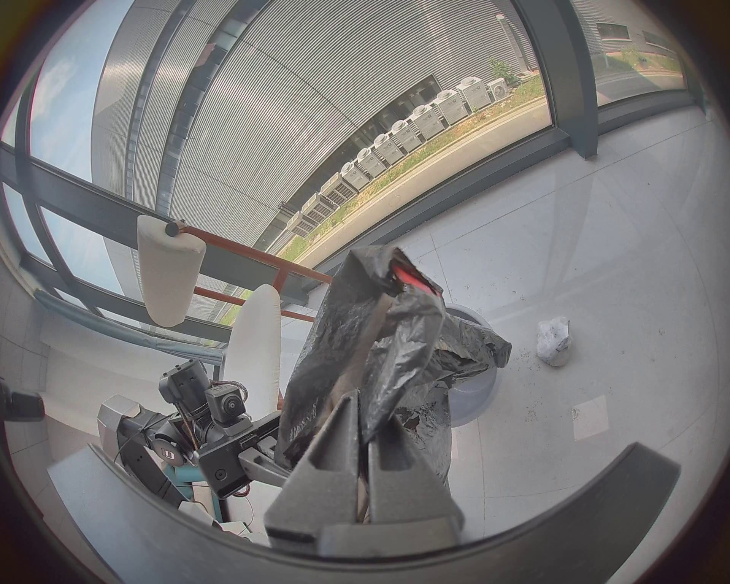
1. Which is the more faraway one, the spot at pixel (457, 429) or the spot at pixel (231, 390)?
The spot at pixel (457, 429).
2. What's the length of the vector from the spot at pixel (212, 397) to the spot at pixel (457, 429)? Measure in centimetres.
~58.3 centimeters.
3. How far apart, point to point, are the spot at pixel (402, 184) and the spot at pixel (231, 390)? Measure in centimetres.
~74.6 centimeters.
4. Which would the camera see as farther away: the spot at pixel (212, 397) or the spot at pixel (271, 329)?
The spot at pixel (271, 329).
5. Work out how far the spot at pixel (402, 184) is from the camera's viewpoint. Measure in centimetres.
~65.7 centimeters.
